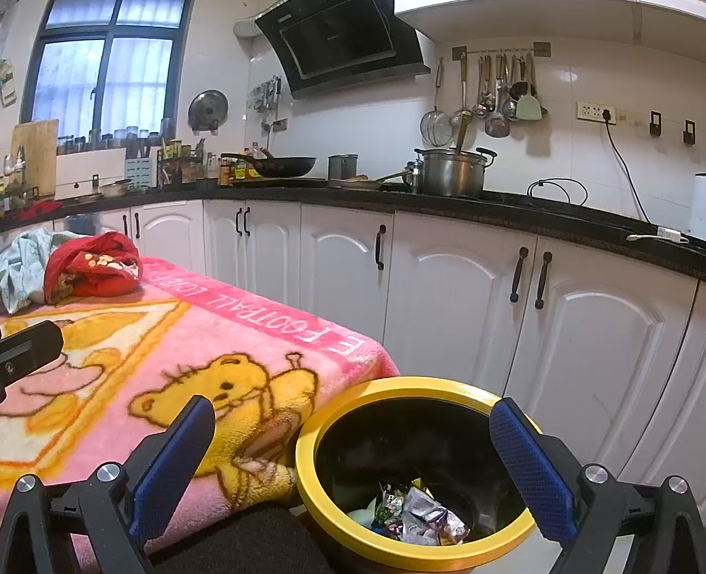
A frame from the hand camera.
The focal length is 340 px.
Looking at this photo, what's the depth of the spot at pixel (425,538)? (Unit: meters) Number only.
0.377
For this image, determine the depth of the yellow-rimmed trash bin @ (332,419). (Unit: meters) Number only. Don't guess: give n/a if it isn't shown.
0.370
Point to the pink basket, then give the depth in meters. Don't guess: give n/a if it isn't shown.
n/a
